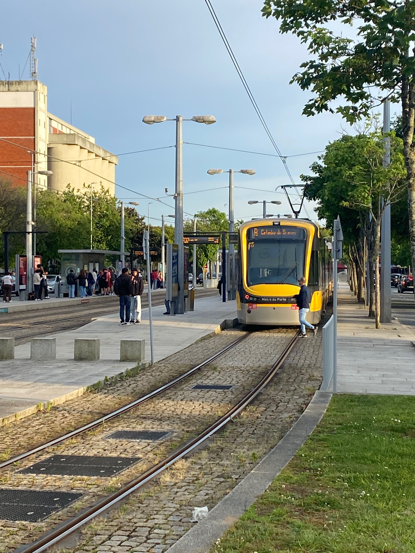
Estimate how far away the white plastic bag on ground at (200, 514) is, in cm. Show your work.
Endpoints: (191, 512), (208, 512)
Actual size ≈ 12.4 cm
Size in the image = 208 - 191 = 17 px
Focal length ≈ 740 px
Depth = focal length · actual size / size in the image = 740 · 12.4 / 17 = 539.8 cm
